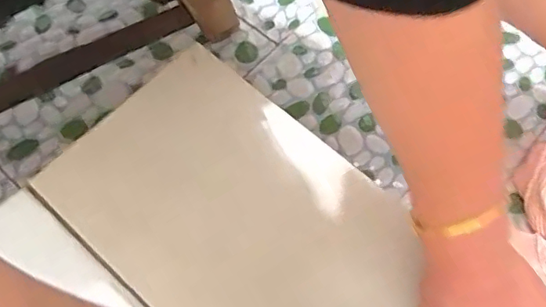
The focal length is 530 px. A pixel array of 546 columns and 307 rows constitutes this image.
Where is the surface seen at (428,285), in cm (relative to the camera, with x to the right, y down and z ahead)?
(10.3, 8.7, 34.6)

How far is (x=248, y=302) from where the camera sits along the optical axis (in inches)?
15.39

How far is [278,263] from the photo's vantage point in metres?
0.41

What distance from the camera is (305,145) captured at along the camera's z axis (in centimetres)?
44.5

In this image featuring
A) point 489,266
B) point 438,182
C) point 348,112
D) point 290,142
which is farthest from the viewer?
point 348,112

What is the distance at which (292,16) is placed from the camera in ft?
2.13

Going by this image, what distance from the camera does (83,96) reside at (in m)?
0.64

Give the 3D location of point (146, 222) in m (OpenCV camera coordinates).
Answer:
(-0.090, 0.049, 0.412)

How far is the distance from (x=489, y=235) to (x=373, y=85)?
0.424ft

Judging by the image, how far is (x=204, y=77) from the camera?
18.77 inches

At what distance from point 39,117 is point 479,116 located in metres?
0.51

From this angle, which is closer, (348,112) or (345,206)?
(345,206)

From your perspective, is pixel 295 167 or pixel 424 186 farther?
pixel 295 167

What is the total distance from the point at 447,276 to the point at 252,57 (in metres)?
0.39

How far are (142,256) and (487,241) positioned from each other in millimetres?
239

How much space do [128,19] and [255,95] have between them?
293 millimetres

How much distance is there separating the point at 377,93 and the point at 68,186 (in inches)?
9.68

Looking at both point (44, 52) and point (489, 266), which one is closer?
point (489, 266)

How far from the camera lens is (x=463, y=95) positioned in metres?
0.25

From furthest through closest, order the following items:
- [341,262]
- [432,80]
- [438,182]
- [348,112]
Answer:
[348,112], [341,262], [438,182], [432,80]

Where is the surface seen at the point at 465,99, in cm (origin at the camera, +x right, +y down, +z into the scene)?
(9.7, -2.7, 25.4)

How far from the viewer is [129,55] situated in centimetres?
65.1

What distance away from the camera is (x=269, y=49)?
640 mm
